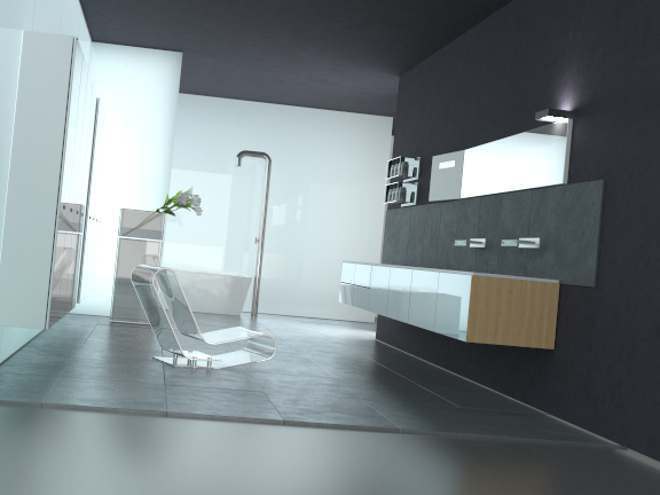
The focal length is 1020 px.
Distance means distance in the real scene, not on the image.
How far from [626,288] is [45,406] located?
400 cm

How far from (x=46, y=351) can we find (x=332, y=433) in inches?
150

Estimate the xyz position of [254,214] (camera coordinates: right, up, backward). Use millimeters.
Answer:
(-1345, 585, -18129)

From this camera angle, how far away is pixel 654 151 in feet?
22.7

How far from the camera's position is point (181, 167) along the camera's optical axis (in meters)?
17.9

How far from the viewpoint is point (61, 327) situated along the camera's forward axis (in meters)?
11.7

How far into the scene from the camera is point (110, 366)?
859 centimetres

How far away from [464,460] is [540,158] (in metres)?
3.62

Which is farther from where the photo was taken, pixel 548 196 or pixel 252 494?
pixel 548 196

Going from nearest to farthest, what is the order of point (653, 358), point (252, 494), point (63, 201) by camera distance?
point (252, 494)
point (653, 358)
point (63, 201)

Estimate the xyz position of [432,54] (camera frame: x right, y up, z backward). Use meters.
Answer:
(1.30, 2.45, -12.91)

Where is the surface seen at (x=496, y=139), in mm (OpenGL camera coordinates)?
(1652, 1076, -10154)

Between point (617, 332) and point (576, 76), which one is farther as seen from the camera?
point (576, 76)

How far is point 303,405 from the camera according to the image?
744cm

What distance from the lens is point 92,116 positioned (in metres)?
9.93

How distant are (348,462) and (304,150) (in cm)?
1302

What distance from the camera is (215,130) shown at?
17999 mm

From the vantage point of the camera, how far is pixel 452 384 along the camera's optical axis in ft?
32.0

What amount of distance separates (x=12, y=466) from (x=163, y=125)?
32.2 feet

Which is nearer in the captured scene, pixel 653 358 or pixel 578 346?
pixel 653 358

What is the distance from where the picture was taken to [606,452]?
683 centimetres

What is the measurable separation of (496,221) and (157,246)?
5.16 metres

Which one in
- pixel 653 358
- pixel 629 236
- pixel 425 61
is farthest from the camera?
pixel 425 61
